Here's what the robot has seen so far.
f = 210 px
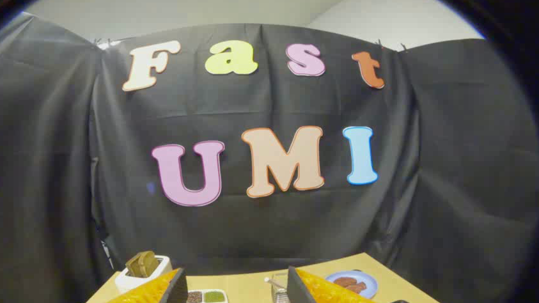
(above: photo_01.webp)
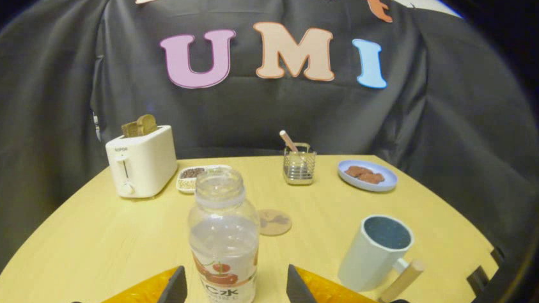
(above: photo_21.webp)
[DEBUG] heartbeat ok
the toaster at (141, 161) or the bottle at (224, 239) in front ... The bottle.
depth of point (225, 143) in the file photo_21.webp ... 33.1 in.
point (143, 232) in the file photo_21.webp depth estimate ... 11.9 in.
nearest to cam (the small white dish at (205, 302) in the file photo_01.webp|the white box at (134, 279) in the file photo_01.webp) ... The white box.
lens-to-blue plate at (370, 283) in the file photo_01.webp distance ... 20.1 in.
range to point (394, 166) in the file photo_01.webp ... 36.9 in.
